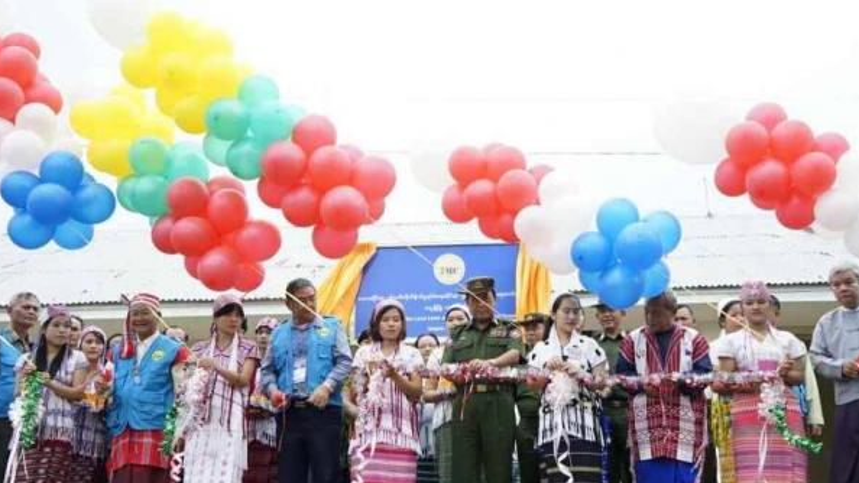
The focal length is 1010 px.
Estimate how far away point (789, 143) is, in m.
5.555
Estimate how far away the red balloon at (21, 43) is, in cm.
654.1
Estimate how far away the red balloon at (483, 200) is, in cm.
632.0
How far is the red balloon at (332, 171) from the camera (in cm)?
599.2
